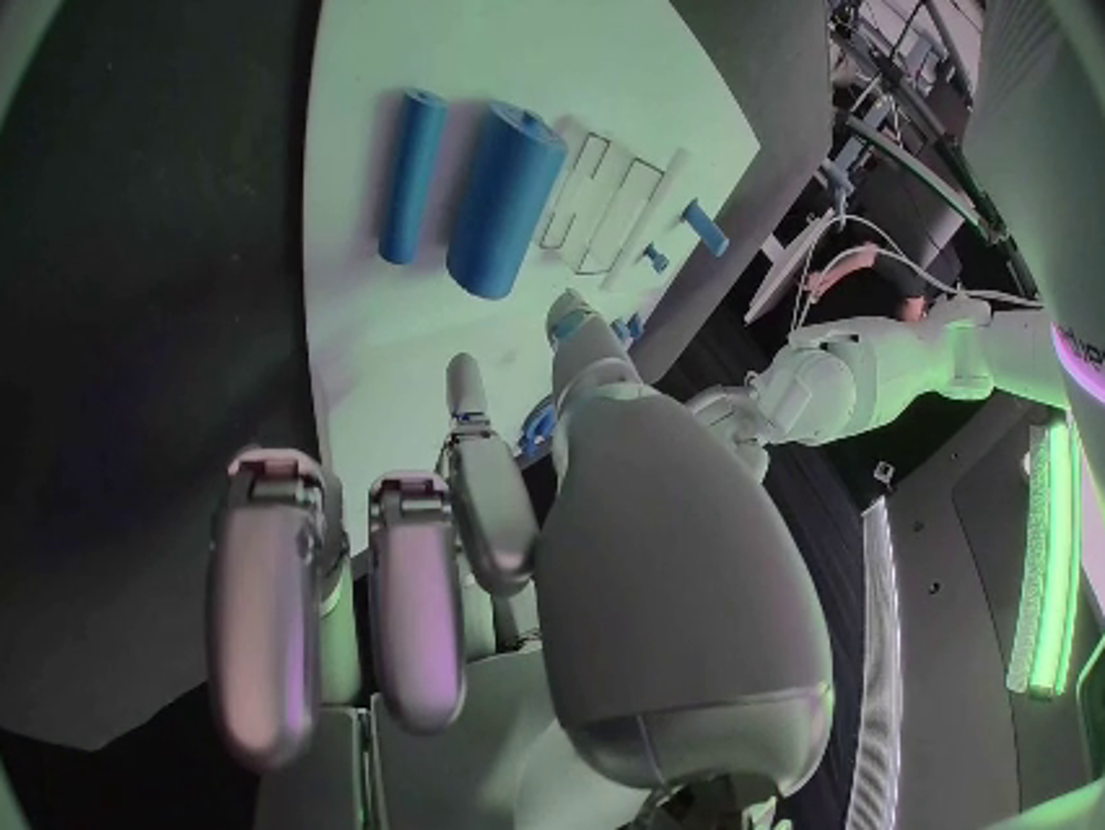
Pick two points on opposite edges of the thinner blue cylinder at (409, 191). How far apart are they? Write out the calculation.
Physical size: about 5.0 cm
Edges: (398, 263), (426, 94)
Size in pixels = sqrt((426 - 398)^2 + (263 - 94)^2) = 171 px
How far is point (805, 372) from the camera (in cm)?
31.1
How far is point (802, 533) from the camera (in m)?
1.670
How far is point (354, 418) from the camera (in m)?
0.183
